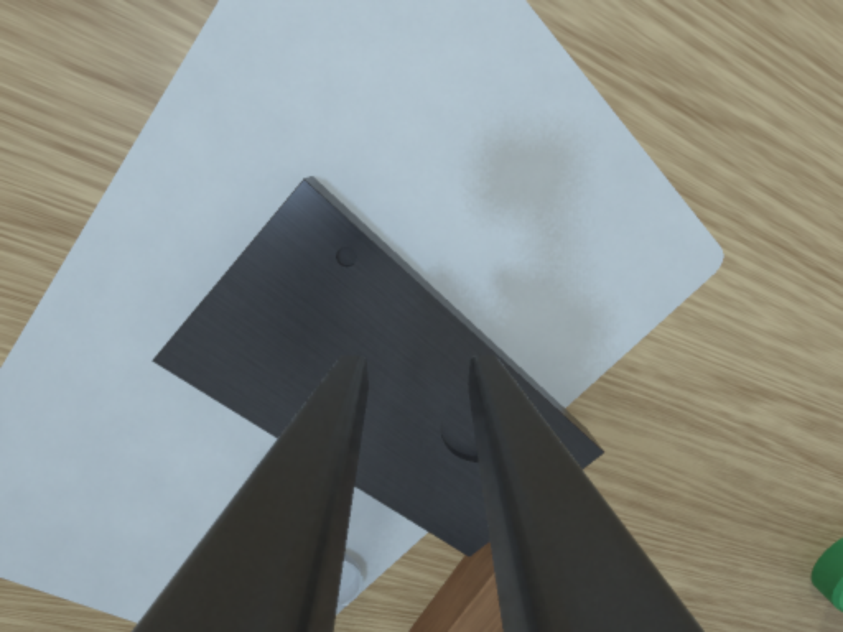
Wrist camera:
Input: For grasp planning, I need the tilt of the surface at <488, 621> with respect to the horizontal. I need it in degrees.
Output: approx. 0 deg
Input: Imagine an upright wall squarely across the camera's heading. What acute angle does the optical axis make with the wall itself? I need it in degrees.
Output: approx. 23 deg
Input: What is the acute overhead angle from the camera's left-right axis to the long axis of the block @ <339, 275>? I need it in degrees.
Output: approx. 44 deg
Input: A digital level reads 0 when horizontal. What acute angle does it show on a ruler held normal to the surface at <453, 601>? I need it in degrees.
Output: approx. 0 deg
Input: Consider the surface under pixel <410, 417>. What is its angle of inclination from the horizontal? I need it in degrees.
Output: approx. 0 deg
